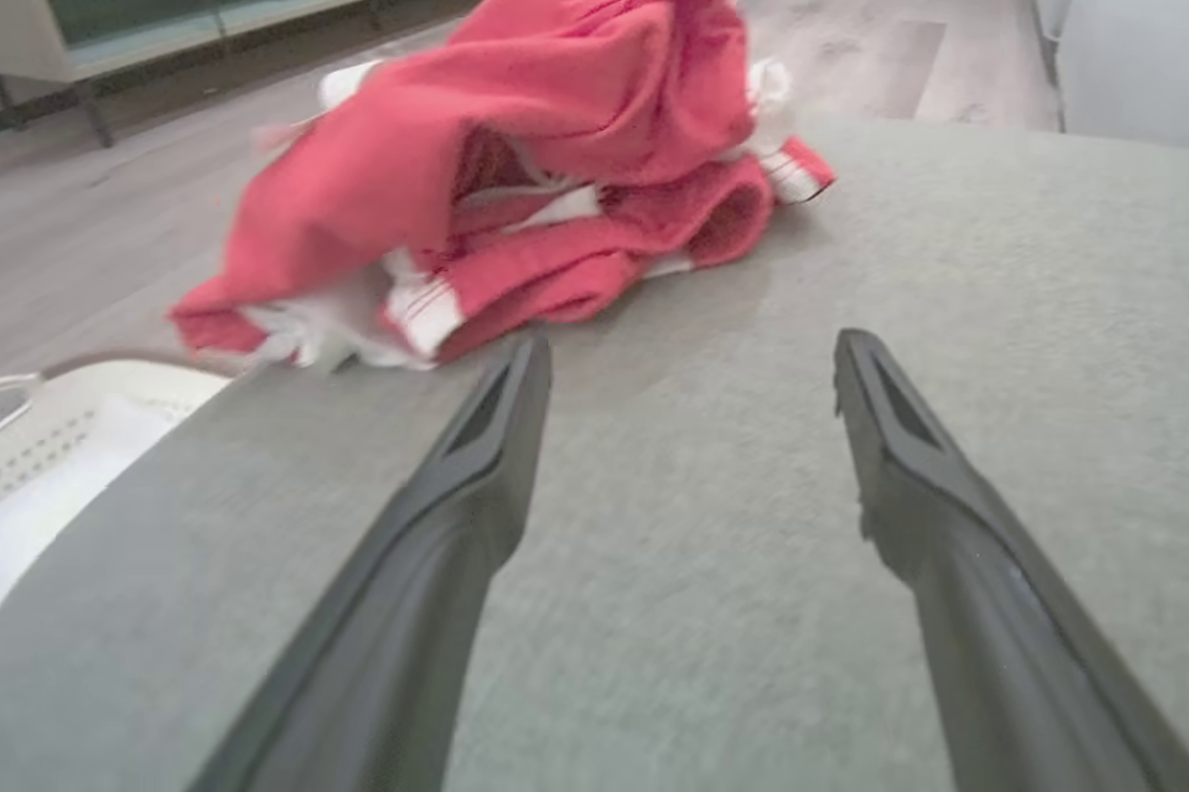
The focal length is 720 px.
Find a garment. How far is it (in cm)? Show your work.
Position in the image: (541, 145)
Edges: (230, 355), (747, 34)
Span in the image = sqrt((747 - 230)^2 + (355 - 34)^2) = 609 px
True span: about 21.9 cm
Distance from the camera = focal length * true span / span in the image = 720 * 21.9 / 609 = 25.9 cm
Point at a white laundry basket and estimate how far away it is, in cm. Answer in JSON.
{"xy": [2, 477], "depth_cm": 55.4}
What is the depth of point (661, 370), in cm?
23.9
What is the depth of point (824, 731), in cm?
15.0
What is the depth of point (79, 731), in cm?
16.2
